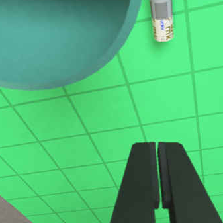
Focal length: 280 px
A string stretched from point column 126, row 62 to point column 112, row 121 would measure 7.2 centimeters.
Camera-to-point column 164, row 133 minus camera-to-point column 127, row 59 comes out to 6.4 centimeters.
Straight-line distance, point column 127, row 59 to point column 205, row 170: 18.6 centimeters.
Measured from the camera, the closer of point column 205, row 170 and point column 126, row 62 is point column 126, row 62.
